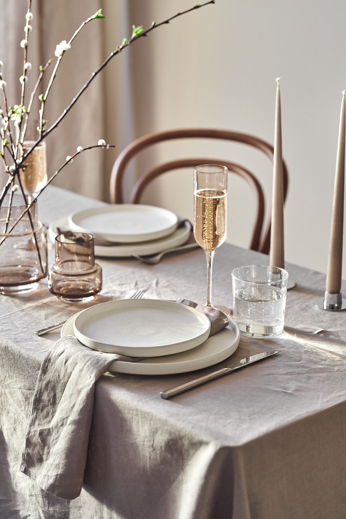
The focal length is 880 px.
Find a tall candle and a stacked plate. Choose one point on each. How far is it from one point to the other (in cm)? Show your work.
Tall candle: pixel (277, 192), depth ≈ 154.2 cm
Stacked plate: pixel (153, 336), depth ≈ 133.0 cm
Difference across the image ≈ 31.7 cm
Depth difference = 154.2 - 133.0 = 21.2 cm
Straight-line distance = √(difference across the image² + depth difference²) = √(31.7² + 21.2²) = 38.1 cm
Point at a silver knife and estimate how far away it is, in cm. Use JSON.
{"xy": [215, 374], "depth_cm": 124.2}
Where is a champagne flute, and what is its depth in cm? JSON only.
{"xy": [210, 214], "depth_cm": 143.5}
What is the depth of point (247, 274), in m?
1.476
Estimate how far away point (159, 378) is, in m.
1.247
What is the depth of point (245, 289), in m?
1.392
